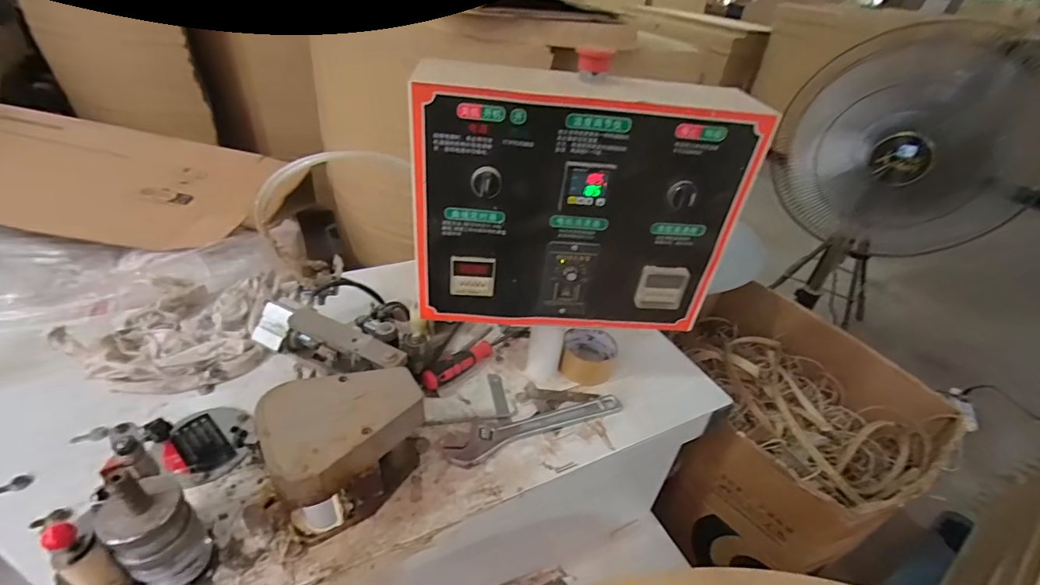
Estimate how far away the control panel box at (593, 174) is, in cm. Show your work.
Edge pixels: (410, 126), (778, 126)
Physical size across the line of sight ≈ 40.5 cm
Size in the image = 778 − 410 = 368 px
Focal length ≈ 460 px
Depth = focal length × physical size ÷ size in the image = 460 × 40.5 ÷ 368 = 50.6 cm
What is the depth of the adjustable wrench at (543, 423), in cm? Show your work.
Edge pixels: (444, 457), (612, 395)
Physical size across the line of sight ≈ 23.5 cm
Size in the image = √((612 − 444)² + (457 − 395)²) = 179 px
Depth = focal length × physical size ÷ size in the image = 460 × 23.5 ÷ 179 = 60.4 cm
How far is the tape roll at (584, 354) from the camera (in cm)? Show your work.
Edge pixels: (560, 357), (617, 357)
Physical size across the line of sight ≈ 8.6 cm
Size in the image = 617 − 560 = 57 px
Depth = focal length × physical size ÷ size in the image = 460 × 8.6 ÷ 57 = 69.4 cm
